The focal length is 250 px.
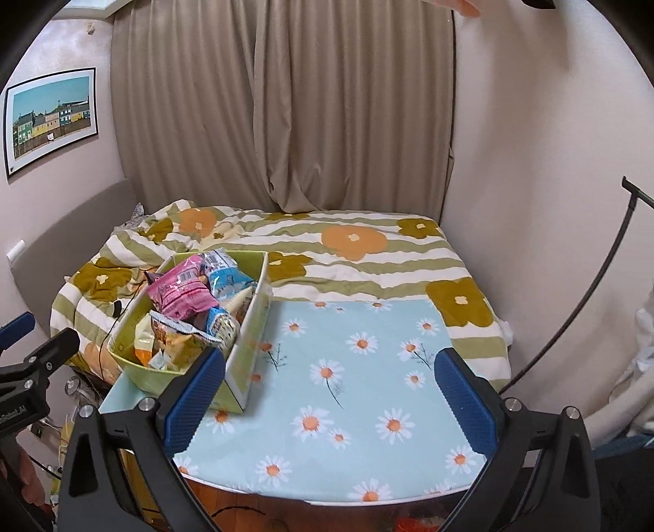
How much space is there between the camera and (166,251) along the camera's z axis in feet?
3.29

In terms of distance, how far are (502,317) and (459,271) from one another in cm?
28.0

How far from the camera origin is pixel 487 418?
62 mm

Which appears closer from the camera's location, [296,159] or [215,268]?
[215,268]

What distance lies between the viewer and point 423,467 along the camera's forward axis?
0.899 ft

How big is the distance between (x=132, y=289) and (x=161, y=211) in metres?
0.55

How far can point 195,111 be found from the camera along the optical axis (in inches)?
42.80

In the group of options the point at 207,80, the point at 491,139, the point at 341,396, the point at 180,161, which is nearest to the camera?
the point at 341,396

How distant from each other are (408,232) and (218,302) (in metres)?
1.05

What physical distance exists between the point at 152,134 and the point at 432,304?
1764 mm

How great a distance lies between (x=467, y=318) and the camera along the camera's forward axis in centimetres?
74.3

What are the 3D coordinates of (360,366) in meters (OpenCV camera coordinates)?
(0.060, 0.161, 0.440)

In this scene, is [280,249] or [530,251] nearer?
[530,251]

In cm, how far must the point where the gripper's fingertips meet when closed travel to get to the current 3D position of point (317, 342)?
37.1

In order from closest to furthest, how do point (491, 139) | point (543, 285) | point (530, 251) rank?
1. point (543, 285)
2. point (530, 251)
3. point (491, 139)

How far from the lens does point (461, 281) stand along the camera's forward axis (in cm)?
88.1

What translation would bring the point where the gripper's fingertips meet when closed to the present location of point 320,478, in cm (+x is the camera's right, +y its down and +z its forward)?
(-1.1, 24.7, 14.5)

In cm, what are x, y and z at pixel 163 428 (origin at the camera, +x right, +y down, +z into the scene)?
(-5.3, 4.8, 5.7)

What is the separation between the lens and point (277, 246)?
1110 mm

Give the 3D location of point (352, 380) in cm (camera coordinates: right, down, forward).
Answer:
(4.3, 17.8, 41.6)

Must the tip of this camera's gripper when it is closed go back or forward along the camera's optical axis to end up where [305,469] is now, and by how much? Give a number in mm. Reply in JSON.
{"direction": "forward", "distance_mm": 158}

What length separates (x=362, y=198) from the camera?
1.51 metres

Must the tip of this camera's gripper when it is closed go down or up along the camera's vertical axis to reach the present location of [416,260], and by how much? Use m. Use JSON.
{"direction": "up", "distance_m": 0.114}

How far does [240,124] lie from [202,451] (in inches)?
59.10

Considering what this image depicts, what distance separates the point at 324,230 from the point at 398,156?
694mm

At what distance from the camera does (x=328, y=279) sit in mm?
933
